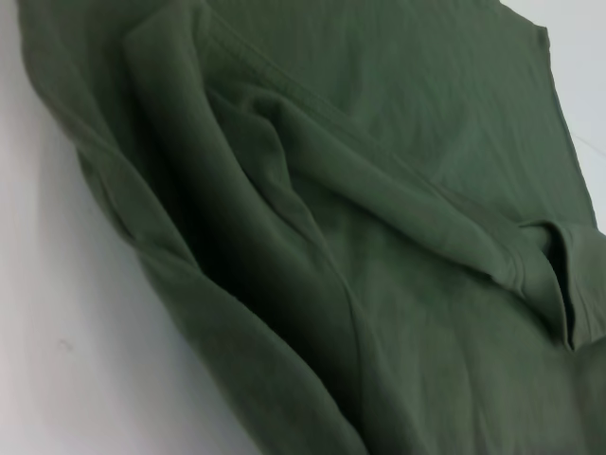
The point at (x=501, y=87) lies at roughly 0.469 m from the camera.
The point at (x=15, y=137) lies at roughly 0.193 m from the camera.
The point at (x=258, y=293) lies at roughly 0.234 m from the camera.
The point at (x=590, y=215) lies at roughly 0.519 m from the camera.
The point at (x=446, y=150) lies at roughly 0.376 m from the camera.
The point at (x=255, y=118) lies at roughly 0.260 m from the camera.
